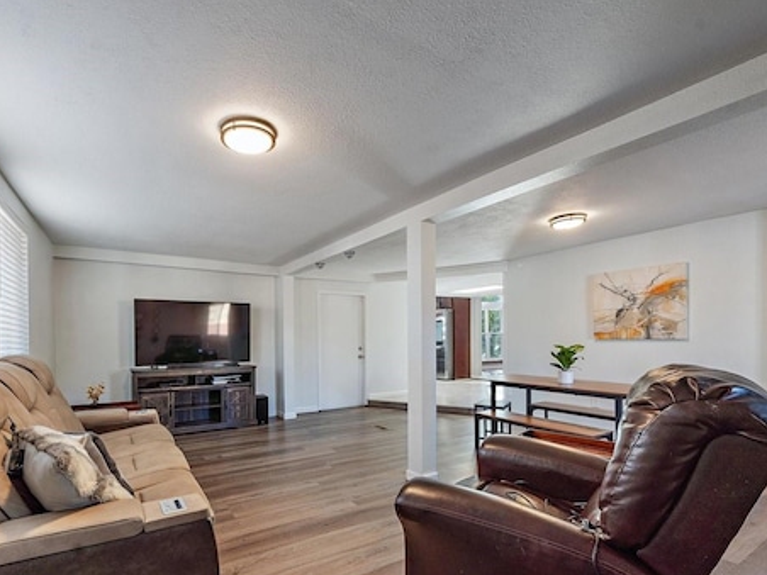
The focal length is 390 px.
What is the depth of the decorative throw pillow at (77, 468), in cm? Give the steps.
Opposite edges: (8, 471), (118, 472)
Physical span ~ 35.9 cm
Apparent span = sqrt((118 - 8)**2 + (472 - 471)**2) = 110 px
Depth = focal length * physical span / apparent span = 390 * 35.9 / 110 = 127.3 cm
